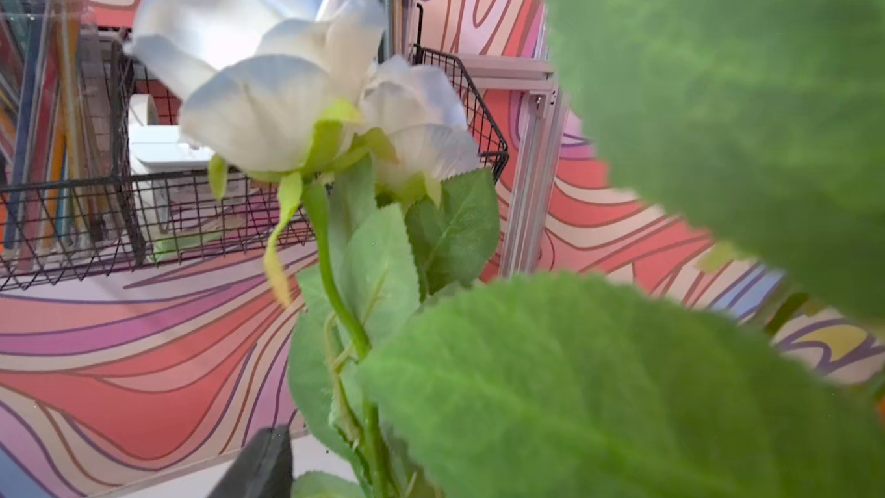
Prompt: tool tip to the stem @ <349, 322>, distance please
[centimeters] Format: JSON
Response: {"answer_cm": 6.3}

